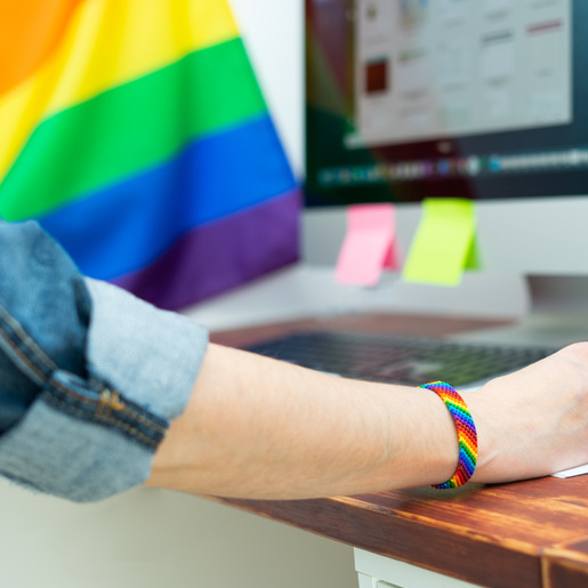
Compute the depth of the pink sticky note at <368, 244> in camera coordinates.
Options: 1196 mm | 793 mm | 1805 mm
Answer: 1196 mm
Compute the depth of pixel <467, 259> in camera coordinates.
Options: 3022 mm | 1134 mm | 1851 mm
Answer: 1134 mm
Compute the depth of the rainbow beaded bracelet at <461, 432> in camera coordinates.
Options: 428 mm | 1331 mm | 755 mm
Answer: 755 mm
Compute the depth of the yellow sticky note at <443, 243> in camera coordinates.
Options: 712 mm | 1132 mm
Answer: 1132 mm
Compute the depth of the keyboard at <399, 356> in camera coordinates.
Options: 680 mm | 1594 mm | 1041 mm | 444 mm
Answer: 1041 mm
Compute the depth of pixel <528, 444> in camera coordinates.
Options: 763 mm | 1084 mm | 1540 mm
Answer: 763 mm
